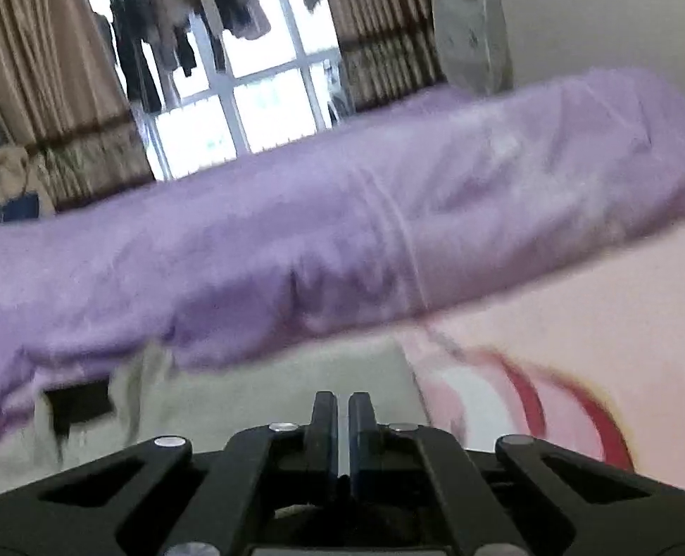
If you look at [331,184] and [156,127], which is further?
[156,127]

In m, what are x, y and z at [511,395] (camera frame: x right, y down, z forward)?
(0.121, 0.084, 0.358)

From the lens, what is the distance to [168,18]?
2.646 metres

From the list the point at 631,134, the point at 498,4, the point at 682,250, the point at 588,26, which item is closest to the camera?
the point at 682,250

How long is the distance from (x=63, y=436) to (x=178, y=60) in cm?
293.5

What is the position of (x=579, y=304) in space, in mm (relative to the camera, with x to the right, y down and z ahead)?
(208, 23, 431)

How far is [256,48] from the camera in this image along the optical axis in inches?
118.93

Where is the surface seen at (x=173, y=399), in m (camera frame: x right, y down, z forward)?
(-0.146, 0.104, 0.429)

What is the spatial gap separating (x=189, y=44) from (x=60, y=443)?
2.955m

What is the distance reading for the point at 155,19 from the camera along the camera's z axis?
2628 mm

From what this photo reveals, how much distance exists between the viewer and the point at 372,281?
0.499m

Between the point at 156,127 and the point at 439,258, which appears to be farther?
the point at 156,127

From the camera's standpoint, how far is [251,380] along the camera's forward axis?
1.390ft

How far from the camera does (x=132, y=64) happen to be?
109.37 inches

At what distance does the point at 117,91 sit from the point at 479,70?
1.684m

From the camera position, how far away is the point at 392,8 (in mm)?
2267

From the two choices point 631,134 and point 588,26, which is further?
point 588,26

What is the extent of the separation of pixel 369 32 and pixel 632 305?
2255 millimetres

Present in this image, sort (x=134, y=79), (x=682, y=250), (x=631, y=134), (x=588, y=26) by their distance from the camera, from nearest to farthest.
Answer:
1. (x=682, y=250)
2. (x=631, y=134)
3. (x=588, y=26)
4. (x=134, y=79)

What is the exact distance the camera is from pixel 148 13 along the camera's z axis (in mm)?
2600

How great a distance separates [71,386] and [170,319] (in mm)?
131

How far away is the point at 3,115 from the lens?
2.156 metres

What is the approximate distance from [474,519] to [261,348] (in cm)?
45.3
